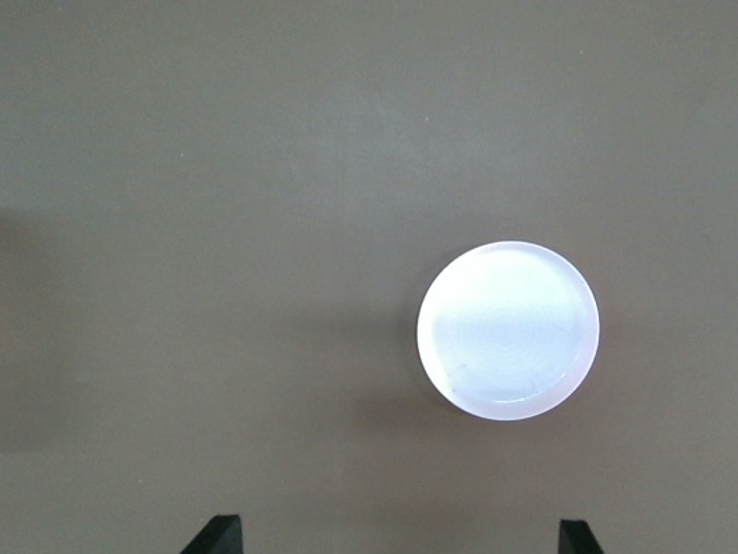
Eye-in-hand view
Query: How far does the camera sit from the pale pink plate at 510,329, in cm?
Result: Estimated at 56.1 centimeters.
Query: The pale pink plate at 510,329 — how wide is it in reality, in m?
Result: Approximately 0.188 meters.
